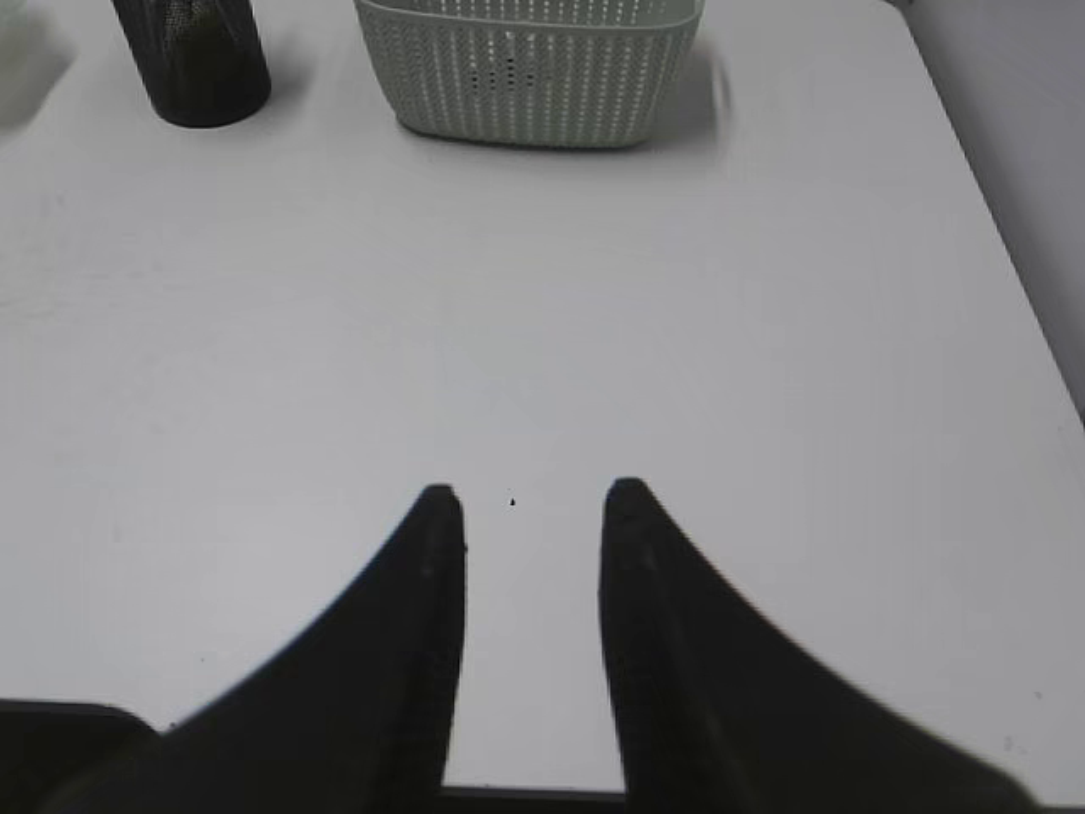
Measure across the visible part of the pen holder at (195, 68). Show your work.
Real size ~ 7.0 cm
Edge pixels: (140, 71), (258, 39)
Apparent size = sqrt((258 - 140)**2 + (71 - 39)**2) = 122 px
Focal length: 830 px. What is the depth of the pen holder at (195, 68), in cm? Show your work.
Depth = focal length * real size / apparent size = 830 * 7.0 / 122 = 47.6 cm
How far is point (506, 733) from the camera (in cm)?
30.8
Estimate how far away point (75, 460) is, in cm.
37.0
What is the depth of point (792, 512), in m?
0.365
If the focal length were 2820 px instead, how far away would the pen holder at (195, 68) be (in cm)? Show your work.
Depth = focal length * real size / apparent size = 2820 * 7.0 / 122 = 161.8 cm
